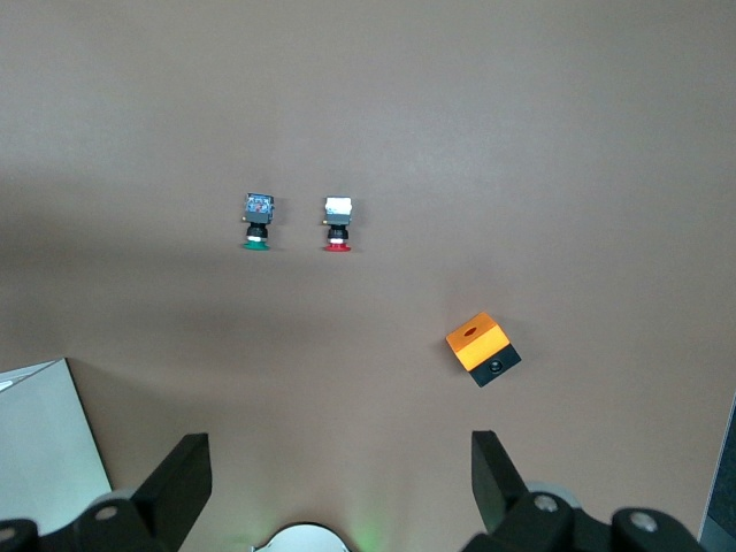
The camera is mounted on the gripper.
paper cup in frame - N
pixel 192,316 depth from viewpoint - 67.5 centimetres
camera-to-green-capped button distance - 62.2 centimetres
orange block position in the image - 483,349
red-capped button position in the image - 336,222
